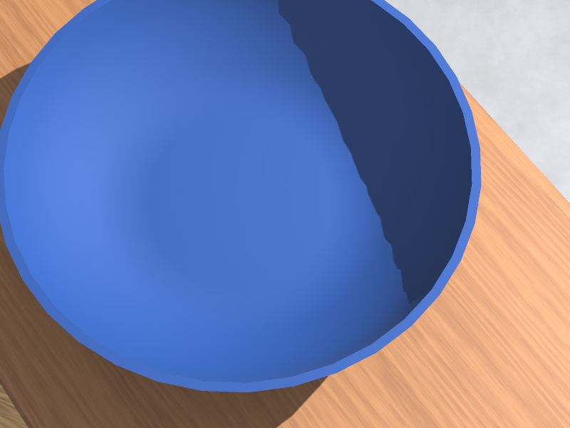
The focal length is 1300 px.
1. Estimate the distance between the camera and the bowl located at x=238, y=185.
447 mm
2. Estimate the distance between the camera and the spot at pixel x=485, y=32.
1977 mm
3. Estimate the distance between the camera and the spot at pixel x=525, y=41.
1971 mm
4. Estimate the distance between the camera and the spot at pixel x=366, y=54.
450 mm
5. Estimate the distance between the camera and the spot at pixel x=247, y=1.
455 mm
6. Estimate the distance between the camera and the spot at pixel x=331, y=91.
457 mm
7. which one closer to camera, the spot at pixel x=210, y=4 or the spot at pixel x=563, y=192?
The spot at pixel x=210, y=4
